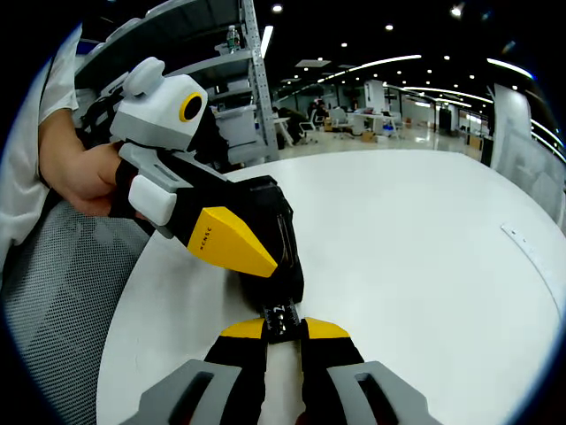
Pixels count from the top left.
d_depth(the spot at [221, 72], the blade @ [281, 313]):
25.9 in
est. distance the blade @ [281, 313] to the spot at [187, 262]:
5.5 in
camera depth of the spot at [400, 289]:
5.1 in
